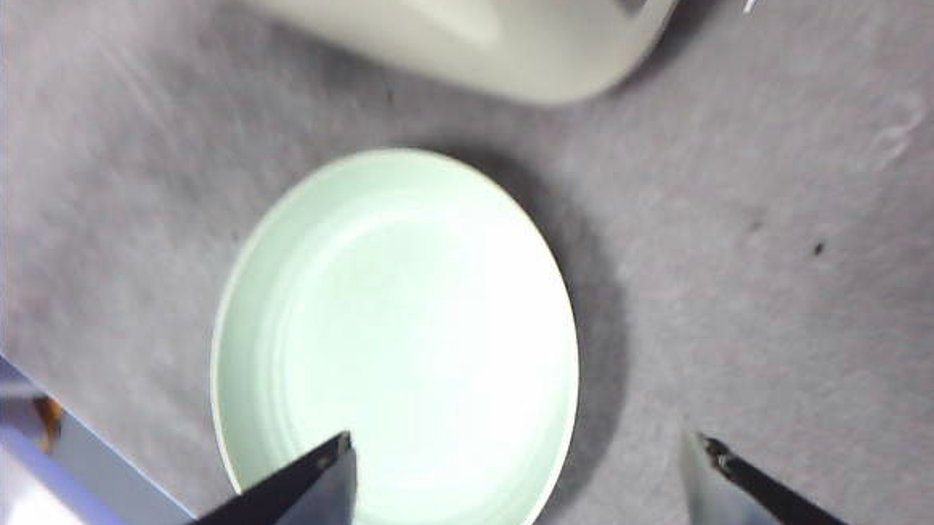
- How far would the fingers have to move in a straight line to touch the plate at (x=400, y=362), in mm?
- around 222 mm
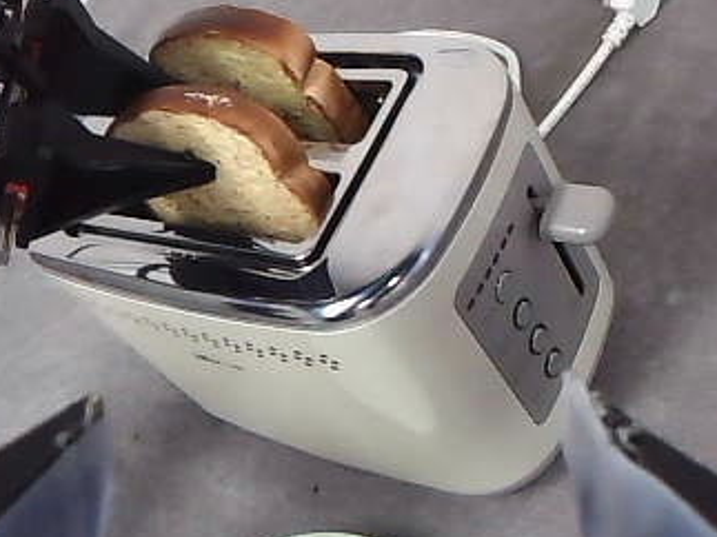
- How far would the fingers have to move in a straight line to touch the bread, in mm?
- around 297 mm
